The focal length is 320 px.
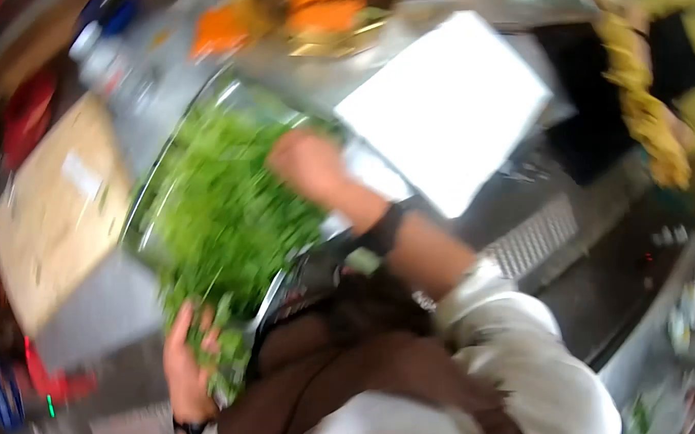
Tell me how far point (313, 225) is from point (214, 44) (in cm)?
42.7

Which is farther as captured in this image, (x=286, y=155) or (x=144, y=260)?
(x=144, y=260)

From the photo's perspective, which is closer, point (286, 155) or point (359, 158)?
point (286, 155)

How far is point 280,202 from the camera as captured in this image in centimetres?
45.3

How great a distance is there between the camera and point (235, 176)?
0.451 metres

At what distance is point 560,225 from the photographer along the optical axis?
1.528 metres

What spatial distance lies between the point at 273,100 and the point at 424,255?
0.388 m

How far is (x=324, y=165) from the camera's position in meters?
0.377

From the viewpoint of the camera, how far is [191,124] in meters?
0.480

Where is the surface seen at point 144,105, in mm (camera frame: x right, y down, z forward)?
(-402, -221, 500)

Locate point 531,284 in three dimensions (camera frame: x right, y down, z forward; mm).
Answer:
(979, 355, 1443)

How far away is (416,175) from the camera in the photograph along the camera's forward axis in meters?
0.517

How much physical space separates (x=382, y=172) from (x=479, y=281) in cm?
27.3

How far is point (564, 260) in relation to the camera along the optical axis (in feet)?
4.899

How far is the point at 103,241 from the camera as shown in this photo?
0.443 meters

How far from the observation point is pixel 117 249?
0.448 meters

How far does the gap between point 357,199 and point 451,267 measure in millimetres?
135

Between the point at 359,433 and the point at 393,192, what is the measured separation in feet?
1.337

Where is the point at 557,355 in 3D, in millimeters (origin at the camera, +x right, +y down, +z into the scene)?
(158, 104, 181)

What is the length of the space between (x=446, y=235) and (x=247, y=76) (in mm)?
449
